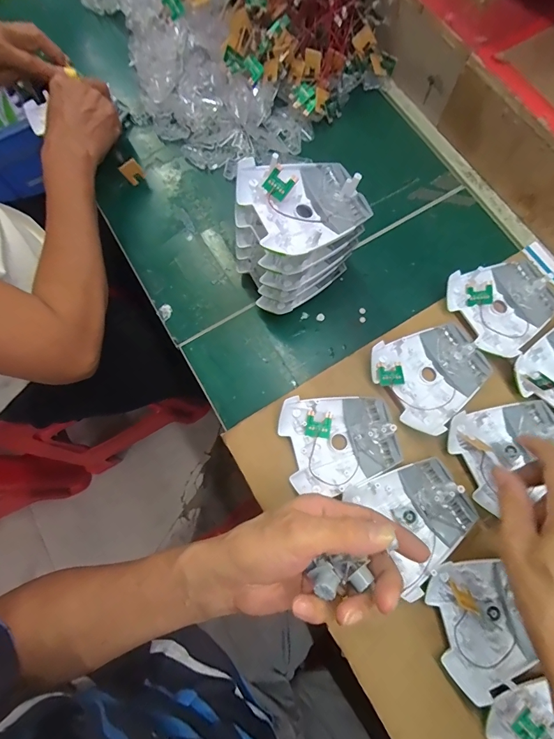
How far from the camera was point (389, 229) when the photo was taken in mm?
445

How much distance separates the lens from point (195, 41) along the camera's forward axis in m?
0.479

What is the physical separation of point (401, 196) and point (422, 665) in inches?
19.41

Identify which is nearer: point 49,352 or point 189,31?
point 49,352

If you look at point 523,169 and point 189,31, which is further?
point 189,31

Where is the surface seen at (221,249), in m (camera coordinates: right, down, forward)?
(-0.067, -0.143, 0.443)

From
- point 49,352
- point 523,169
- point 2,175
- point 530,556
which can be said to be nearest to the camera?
point 530,556

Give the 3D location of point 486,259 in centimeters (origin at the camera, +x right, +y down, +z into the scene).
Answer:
(24.3, -12.8, 43.2)

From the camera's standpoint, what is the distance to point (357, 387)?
1.258 ft

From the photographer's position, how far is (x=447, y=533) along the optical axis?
341 mm

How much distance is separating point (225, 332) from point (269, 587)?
0.840 ft

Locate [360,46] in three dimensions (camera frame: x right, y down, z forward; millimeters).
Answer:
(104, -402, 462)

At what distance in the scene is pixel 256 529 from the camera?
0.866 feet

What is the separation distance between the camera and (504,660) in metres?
0.315

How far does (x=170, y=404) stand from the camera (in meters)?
0.923

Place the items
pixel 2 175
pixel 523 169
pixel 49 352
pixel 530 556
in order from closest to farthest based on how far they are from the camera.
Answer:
pixel 530 556
pixel 49 352
pixel 523 169
pixel 2 175

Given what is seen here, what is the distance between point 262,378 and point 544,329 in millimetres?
300

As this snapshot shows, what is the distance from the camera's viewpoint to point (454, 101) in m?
0.441

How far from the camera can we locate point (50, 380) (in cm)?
35.5

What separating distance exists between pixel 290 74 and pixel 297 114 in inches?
1.89

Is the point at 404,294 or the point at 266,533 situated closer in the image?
the point at 266,533

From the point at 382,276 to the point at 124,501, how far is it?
103.2 cm

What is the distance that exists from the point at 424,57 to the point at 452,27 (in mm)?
47
